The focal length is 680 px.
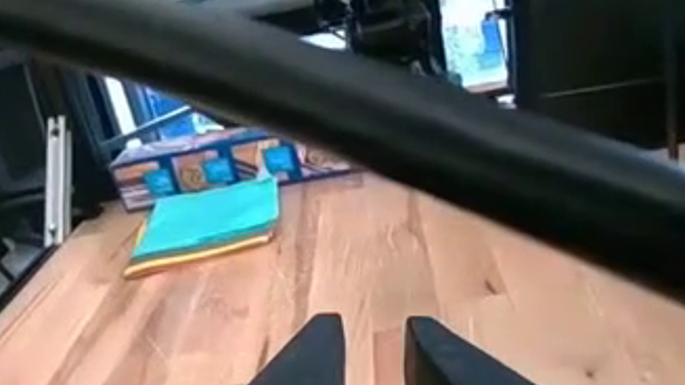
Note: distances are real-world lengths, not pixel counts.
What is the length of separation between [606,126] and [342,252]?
0.856 feet

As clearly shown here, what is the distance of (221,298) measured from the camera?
502mm

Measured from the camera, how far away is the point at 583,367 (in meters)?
0.35

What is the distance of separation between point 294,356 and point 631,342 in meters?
0.33

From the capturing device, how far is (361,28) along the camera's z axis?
27.49 inches

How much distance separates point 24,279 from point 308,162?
0.979 feet

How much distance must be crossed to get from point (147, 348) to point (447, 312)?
20.5cm

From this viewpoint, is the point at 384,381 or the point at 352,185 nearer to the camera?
the point at 384,381

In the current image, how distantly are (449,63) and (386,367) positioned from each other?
499 mm

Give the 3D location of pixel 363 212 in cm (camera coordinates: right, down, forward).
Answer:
(1.8, 1.8, 59.3)

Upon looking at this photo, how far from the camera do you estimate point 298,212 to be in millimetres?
624

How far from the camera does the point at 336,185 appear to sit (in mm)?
666

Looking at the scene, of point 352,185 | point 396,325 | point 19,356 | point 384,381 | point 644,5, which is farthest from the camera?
point 352,185

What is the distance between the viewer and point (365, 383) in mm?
375

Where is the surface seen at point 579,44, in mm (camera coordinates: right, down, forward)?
(199, -124, 586)

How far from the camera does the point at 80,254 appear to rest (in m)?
0.65

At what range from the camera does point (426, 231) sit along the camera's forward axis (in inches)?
21.03

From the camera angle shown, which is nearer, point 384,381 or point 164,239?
point 384,381

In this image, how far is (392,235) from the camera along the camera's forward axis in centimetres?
54.3

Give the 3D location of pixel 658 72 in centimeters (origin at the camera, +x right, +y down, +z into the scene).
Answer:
(26.5, -10.0, 58.4)

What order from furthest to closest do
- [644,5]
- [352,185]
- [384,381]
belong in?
[352,185]
[644,5]
[384,381]

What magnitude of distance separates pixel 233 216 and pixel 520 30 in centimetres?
29.7

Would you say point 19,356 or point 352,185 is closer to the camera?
point 19,356
